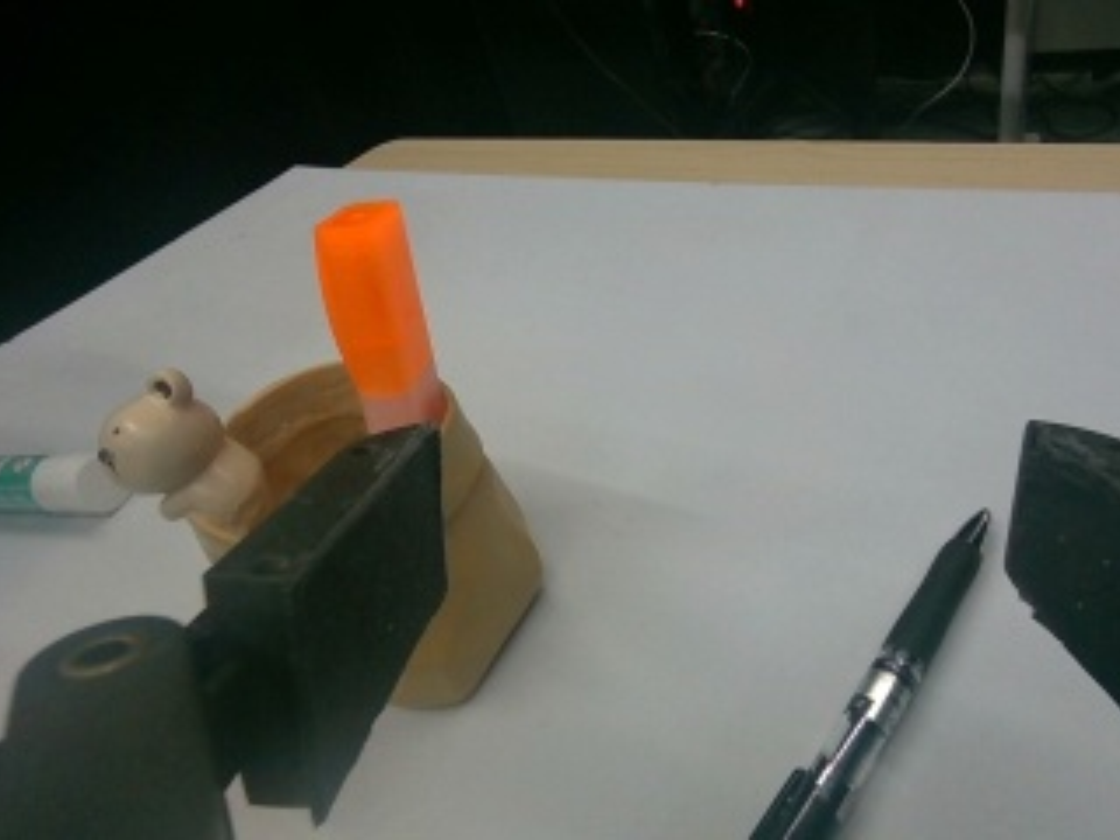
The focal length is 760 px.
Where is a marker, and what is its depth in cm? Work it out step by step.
Pixel: (372, 316)
Opposite edges: (332, 327), (421, 308)
Apparent size = √((421 - 332)² + (327 - 308)²) = 91 px
Actual size ≈ 2.0 cm
Depth = focal length · actual size / apparent size = 760 · 2.0 / 91 = 16.7 cm
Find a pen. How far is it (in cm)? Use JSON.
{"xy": [897, 677], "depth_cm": 18.2}
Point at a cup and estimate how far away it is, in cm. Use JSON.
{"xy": [481, 565], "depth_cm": 20.2}
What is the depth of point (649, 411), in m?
0.291
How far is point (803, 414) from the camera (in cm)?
27.0
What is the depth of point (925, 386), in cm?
26.5
